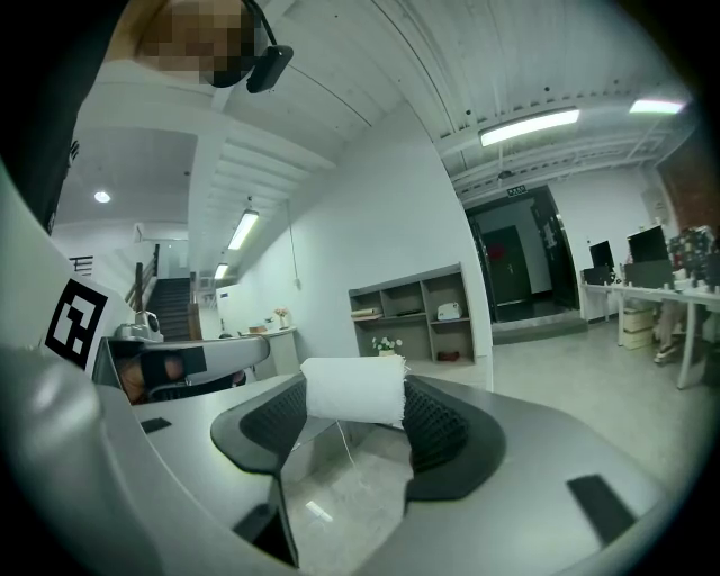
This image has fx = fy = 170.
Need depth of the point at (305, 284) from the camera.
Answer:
1.92 m
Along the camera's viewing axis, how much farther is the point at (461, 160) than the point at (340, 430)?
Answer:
0.71 m
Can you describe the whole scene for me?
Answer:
A gripper with dark textured pads holds a white, cloth-like roll in a bright indoor room seen through a fisheye lens. Behind it are a low grey shelf unit, a dark doorway and desks with monitors on the right. A staircase is visible on the left, and a person's blurred-out face is at the top.
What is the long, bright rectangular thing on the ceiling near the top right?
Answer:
It is a fluorescent-style ceiling light.
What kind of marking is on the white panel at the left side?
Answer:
It is a black-and-white square marker pattern, like a fiducial tag.
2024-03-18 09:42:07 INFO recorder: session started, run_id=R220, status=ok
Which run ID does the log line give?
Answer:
R220
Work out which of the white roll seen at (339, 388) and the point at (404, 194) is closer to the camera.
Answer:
The white roll seen at (339, 388)
